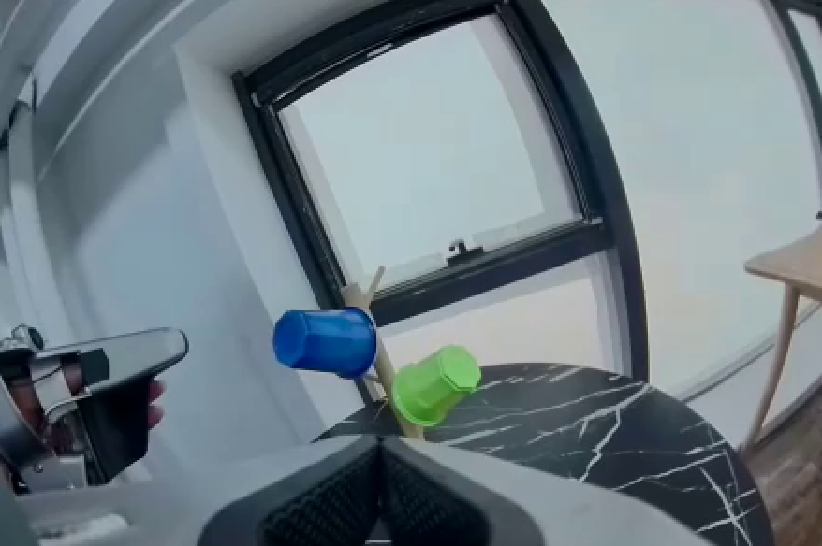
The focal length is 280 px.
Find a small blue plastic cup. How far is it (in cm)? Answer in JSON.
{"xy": [328, 341], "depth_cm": 23.1}
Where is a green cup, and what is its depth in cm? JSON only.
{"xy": [431, 384], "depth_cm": 26.0}
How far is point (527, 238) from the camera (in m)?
0.805
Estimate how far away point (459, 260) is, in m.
0.859
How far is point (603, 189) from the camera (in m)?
0.654
